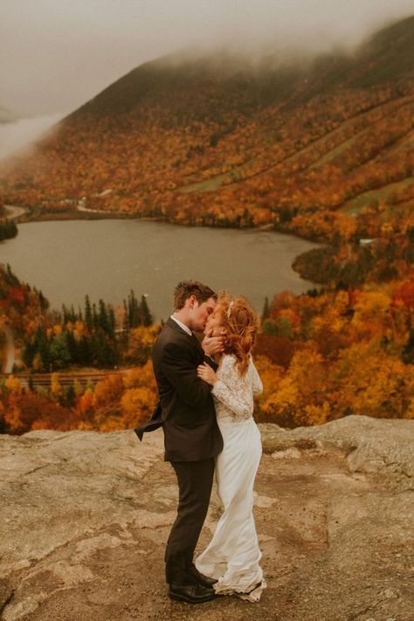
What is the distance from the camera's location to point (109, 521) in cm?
823

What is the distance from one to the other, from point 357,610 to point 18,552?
463cm

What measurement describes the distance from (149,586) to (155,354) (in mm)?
3132

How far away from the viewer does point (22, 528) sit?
26.0ft

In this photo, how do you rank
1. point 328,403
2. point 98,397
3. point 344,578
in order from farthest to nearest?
point 98,397
point 328,403
point 344,578

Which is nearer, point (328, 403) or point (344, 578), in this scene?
point (344, 578)

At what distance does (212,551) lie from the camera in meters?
6.09

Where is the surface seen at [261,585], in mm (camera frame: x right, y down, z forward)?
(635, 3193, 6047)

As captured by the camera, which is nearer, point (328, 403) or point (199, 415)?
point (199, 415)

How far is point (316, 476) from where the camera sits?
35.0 feet

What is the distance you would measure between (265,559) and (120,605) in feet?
7.14

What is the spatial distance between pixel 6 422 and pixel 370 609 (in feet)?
230

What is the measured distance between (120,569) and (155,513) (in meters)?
1.88

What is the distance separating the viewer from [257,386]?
19.8 ft

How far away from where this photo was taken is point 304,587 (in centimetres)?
639

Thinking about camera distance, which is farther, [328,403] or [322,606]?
[328,403]

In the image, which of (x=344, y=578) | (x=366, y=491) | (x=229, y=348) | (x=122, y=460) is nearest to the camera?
(x=229, y=348)

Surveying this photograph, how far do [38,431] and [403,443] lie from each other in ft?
33.3

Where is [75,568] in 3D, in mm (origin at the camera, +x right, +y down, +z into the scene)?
(-1753, 3431, 6938)

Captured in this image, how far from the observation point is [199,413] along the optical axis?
220 inches

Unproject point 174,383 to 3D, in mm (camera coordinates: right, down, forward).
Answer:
(-338, 752, 5363)

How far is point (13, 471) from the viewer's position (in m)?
10.4

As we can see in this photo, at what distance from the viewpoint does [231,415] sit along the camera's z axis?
5.68 metres
